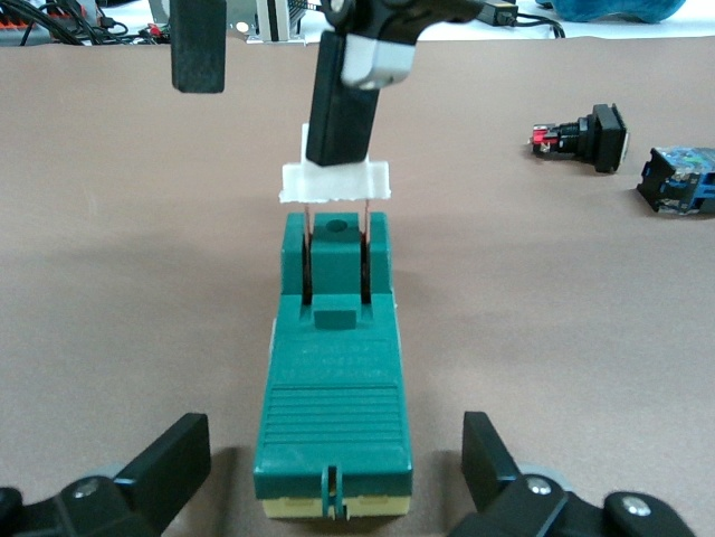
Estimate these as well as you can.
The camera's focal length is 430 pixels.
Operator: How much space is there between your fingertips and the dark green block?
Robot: From the fingertips, the distance to the dark green block comes to 4.2 cm.
